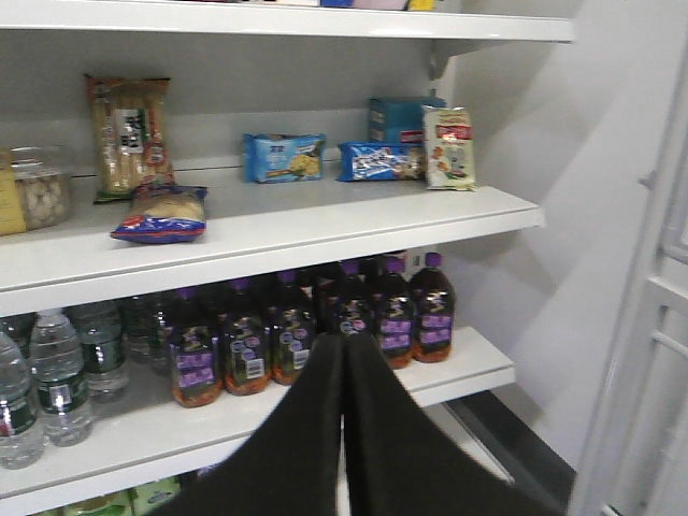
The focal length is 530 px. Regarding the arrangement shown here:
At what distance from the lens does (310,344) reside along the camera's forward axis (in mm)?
909

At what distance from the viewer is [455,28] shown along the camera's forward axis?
73.6 cm

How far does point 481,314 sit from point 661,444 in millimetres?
536

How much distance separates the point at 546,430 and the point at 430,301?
576 millimetres

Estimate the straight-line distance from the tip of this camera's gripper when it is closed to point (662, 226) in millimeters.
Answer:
568

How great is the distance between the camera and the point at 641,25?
0.92 metres

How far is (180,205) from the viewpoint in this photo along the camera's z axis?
2.481 feet

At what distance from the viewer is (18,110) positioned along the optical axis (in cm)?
85.4

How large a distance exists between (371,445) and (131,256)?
662mm

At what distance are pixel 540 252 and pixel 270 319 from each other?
26.42 inches

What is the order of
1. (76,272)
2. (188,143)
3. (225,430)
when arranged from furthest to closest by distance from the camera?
(188,143) → (225,430) → (76,272)

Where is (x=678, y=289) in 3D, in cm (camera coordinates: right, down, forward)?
(36.4, 5.2, 58.2)

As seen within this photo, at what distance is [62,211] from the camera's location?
2.522 ft

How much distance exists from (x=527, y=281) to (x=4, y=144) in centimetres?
109.6

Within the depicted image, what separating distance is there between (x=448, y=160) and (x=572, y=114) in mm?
294

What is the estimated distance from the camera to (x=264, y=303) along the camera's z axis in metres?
0.90

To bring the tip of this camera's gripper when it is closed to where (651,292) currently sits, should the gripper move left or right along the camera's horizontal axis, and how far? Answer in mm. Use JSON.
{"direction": "right", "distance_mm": 344}

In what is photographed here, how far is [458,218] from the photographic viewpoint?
2.833 ft

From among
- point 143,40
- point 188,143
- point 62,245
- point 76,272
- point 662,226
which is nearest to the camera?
point 662,226

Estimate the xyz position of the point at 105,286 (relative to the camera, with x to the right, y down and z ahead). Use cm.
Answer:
(-28.5, 5.3, 63.4)

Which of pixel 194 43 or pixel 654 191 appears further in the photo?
pixel 194 43

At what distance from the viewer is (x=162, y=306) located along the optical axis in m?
0.88

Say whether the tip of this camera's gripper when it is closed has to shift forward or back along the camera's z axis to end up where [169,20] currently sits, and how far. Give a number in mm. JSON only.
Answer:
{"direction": "forward", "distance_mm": 443}

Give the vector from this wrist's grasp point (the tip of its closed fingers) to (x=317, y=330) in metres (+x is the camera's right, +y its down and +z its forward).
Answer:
(-0.050, 0.132, 0.843)

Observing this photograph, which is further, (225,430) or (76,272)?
(225,430)

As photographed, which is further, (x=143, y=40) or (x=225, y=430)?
(x=143, y=40)

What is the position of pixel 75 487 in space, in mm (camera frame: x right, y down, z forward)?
(-362, 331, 715)
